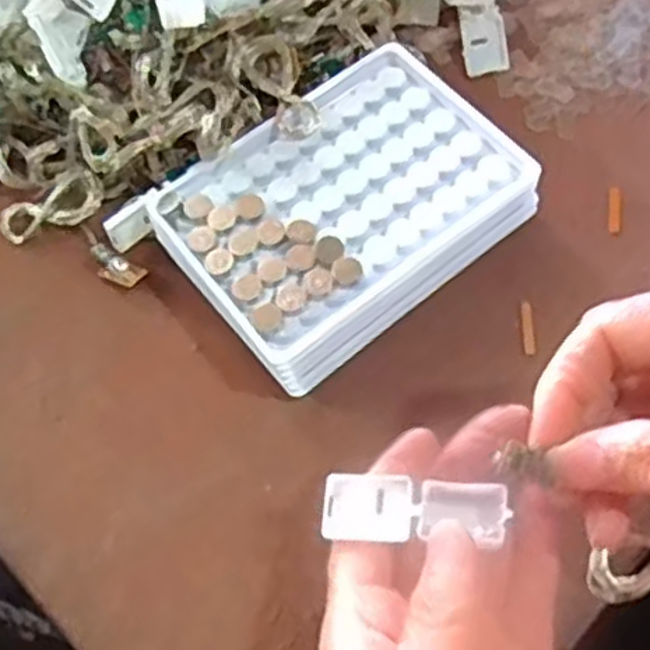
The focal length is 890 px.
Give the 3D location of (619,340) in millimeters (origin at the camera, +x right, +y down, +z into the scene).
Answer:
(82, 4, 246)

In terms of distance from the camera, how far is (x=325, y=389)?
34.7 cm

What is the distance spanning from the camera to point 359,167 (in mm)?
357

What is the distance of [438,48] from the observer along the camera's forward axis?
0.421 m

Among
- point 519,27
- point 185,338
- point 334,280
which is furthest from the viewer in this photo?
point 519,27

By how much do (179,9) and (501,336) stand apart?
182 mm

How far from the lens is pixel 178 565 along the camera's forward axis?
0.324m

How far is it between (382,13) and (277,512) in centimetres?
22.4

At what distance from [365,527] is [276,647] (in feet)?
0.216

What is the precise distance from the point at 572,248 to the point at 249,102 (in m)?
0.155

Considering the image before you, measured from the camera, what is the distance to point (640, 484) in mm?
234

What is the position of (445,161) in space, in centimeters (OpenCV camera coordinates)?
(4.8, -6.6, 35.4)

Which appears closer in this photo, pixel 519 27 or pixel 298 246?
pixel 298 246

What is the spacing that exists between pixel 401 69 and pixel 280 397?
150mm

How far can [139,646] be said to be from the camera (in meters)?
0.312

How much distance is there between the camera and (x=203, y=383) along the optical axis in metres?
0.356

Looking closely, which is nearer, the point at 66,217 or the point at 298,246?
the point at 298,246

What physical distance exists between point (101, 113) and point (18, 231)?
0.240 feet

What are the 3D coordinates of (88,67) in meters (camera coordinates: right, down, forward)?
(-0.101, -0.111, 0.380)

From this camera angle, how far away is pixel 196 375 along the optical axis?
1.174ft

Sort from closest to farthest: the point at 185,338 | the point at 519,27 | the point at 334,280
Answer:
the point at 334,280 → the point at 185,338 → the point at 519,27

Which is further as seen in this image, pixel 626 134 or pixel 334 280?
pixel 626 134

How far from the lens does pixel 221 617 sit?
0.314 metres
